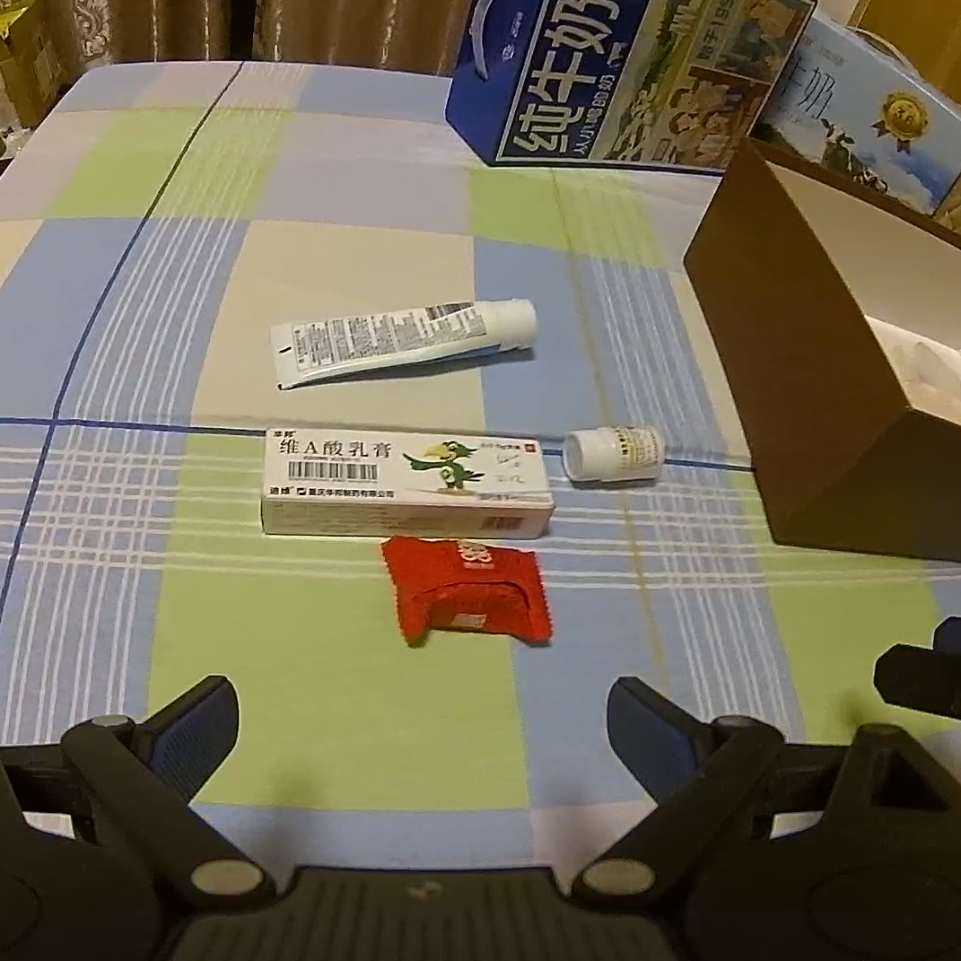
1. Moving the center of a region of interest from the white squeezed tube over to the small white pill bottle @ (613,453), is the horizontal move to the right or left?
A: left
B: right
B
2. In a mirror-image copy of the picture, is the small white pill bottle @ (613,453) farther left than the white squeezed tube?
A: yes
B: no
A
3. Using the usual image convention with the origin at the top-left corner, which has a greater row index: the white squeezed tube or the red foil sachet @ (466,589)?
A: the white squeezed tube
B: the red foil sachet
B
